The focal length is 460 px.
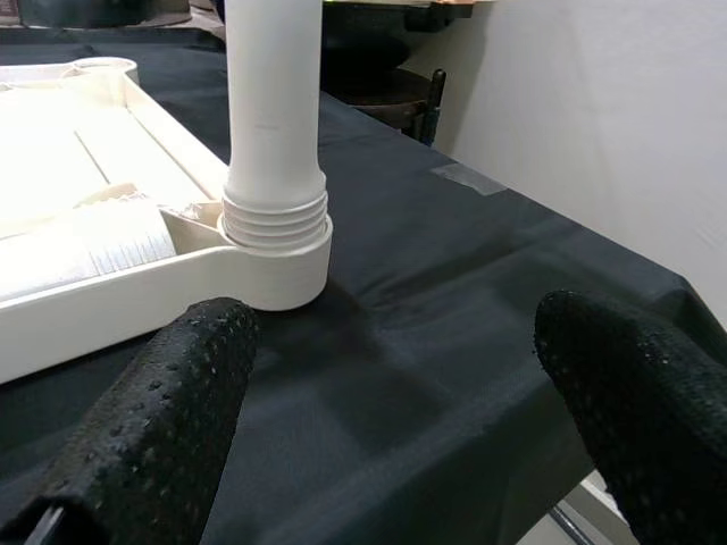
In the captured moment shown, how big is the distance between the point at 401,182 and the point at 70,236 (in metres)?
0.231

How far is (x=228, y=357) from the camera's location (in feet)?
0.271

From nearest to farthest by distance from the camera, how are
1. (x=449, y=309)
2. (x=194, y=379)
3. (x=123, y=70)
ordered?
(x=194, y=379), (x=449, y=309), (x=123, y=70)

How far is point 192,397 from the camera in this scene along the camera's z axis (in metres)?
0.068

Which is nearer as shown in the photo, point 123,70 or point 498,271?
point 498,271

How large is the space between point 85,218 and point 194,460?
6.77 inches

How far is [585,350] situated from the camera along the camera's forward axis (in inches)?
3.29

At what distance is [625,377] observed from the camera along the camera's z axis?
0.073 metres

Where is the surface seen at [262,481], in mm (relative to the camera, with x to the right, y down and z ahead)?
(-36, 69, 155)

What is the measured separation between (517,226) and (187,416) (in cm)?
28.7

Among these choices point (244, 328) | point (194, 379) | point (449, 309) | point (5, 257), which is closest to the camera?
point (194, 379)

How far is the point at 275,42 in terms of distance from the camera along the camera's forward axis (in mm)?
174

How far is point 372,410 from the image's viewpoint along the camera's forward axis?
0.606 ft

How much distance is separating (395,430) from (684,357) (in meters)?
0.125

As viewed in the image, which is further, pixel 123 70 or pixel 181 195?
pixel 123 70

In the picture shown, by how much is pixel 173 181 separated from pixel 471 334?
222mm

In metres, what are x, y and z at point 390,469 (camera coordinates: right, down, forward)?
(0.007, 0.070, 0.167)

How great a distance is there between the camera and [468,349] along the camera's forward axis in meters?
0.219

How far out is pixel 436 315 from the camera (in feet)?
0.776

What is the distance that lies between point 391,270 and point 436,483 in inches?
4.73

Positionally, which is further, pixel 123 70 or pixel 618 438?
pixel 123 70

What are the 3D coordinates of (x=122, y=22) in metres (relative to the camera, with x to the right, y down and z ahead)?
(-0.465, -0.472, 0.864)

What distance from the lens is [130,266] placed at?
0.193m
